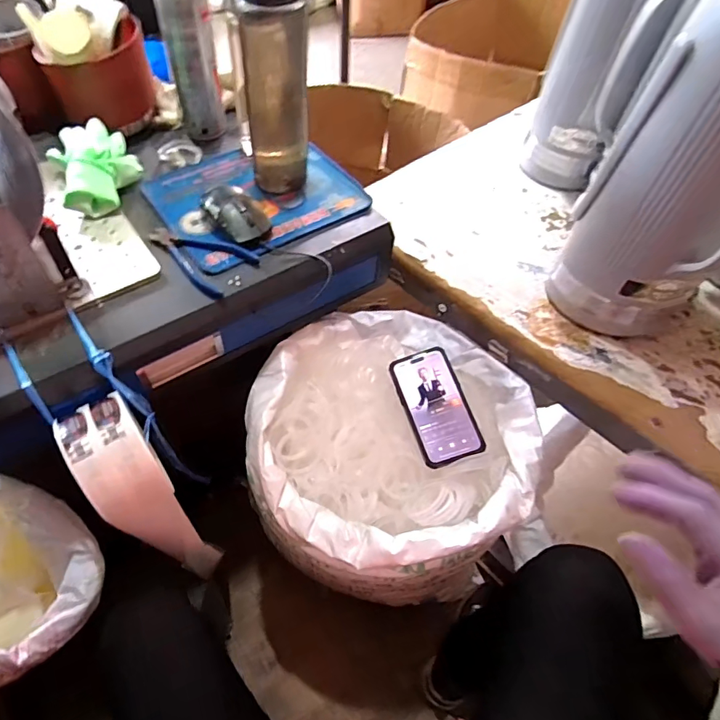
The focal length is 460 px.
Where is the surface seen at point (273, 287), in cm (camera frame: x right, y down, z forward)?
(-11.1, -8.6, 58.5)

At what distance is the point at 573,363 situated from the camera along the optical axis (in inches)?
24.17

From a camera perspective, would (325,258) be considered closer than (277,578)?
Yes

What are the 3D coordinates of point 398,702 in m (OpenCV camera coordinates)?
(0.072, 0.638, 0.793)

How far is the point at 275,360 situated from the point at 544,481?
48.5cm

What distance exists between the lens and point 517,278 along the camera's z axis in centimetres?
71.3

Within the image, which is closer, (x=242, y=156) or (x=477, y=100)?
(x=242, y=156)

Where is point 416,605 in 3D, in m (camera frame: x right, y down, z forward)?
(0.108, 0.478, 0.855)

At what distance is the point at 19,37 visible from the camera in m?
0.64

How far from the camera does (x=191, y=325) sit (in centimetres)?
53.1

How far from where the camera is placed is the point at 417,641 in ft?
2.73

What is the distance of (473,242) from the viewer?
76.4cm

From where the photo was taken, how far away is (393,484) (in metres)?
0.65

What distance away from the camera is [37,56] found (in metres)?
0.64

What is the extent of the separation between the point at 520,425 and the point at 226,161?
55.4 centimetres

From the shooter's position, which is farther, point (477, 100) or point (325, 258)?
point (477, 100)

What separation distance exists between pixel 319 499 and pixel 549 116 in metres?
0.69

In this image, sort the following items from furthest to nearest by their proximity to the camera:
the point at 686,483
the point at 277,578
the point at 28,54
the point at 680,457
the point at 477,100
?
the point at 477,100 → the point at 277,578 → the point at 28,54 → the point at 680,457 → the point at 686,483

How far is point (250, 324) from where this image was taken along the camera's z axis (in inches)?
23.80

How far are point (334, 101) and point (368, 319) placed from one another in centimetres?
103.9

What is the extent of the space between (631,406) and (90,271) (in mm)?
659

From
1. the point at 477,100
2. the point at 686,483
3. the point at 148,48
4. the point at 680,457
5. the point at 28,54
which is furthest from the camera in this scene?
the point at 477,100

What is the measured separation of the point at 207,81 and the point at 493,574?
102.8 cm
